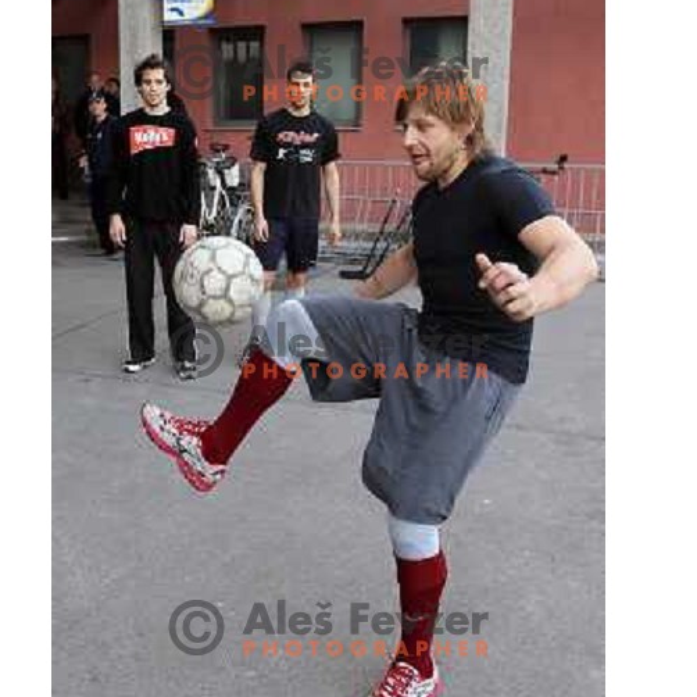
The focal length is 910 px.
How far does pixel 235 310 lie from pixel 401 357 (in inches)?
65.3

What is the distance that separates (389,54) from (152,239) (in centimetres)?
774

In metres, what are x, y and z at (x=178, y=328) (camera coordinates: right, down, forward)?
(-1.19, -0.14, 6.34)

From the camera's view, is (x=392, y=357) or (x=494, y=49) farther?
(x=494, y=49)

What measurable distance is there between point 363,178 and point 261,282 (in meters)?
8.07

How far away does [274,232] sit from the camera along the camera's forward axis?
20.8 feet

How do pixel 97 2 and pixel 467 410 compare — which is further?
pixel 97 2

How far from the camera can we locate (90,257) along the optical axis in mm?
11077

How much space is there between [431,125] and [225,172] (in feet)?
30.2

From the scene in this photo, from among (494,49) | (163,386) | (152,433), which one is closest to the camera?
(152,433)

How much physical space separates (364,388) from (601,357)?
435 cm

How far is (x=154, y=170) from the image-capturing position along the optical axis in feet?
19.1

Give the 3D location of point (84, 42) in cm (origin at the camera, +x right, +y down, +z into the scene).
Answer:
(-437, -506, 1496)

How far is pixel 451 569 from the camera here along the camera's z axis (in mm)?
3518

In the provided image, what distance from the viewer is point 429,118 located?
2.44 metres

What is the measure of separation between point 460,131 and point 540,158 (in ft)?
34.1

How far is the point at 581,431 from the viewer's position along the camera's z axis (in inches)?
201

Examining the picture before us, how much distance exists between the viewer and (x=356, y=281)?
9.83m

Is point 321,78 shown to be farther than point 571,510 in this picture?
Yes

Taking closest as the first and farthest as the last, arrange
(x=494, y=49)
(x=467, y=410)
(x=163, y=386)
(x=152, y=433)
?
(x=467, y=410) → (x=152, y=433) → (x=163, y=386) → (x=494, y=49)

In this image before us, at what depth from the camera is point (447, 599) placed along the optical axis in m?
3.30

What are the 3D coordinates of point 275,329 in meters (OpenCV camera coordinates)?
(-0.21, -0.06, 2.67)

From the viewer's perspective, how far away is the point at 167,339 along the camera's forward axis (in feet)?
23.5
